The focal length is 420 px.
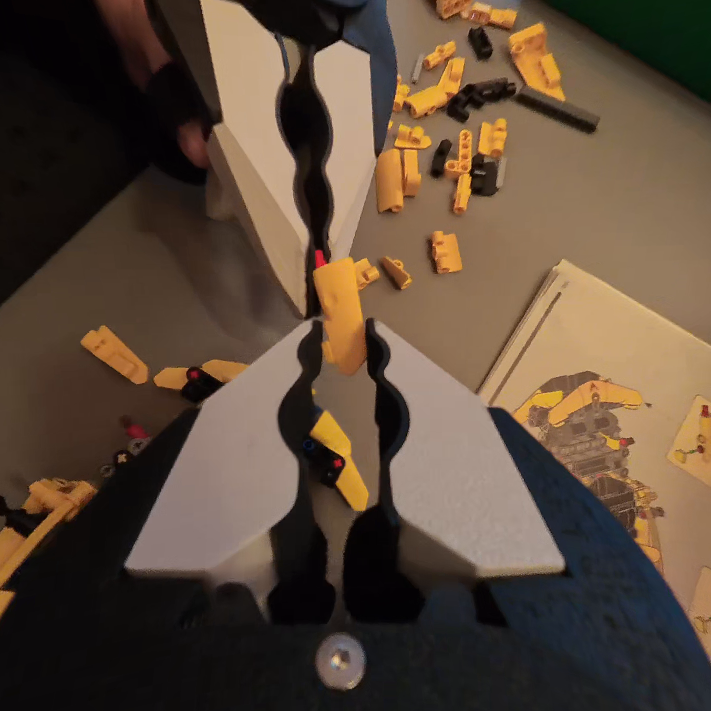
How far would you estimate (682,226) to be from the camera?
26.9cm

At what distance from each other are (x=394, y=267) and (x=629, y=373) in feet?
0.464

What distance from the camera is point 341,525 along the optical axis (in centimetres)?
20.5

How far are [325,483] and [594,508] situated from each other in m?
0.145

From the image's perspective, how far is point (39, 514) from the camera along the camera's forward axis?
161mm

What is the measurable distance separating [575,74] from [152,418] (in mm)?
351

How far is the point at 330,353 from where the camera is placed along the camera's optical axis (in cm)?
14.5

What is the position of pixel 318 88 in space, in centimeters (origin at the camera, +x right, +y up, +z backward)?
(-1.4, 9.4, -15.2)

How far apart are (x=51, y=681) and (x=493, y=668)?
5.3 cm

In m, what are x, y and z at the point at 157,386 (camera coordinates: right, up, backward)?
(-0.105, -0.017, -0.220)

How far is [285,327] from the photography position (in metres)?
0.234

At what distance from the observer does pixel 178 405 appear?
21.8 centimetres

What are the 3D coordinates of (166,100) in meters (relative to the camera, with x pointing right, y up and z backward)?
(-0.072, 0.096, -0.163)

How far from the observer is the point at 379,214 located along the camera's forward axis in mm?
259

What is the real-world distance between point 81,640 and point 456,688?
47 mm

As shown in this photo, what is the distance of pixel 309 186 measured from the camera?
15.6cm

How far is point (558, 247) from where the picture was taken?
0.853ft
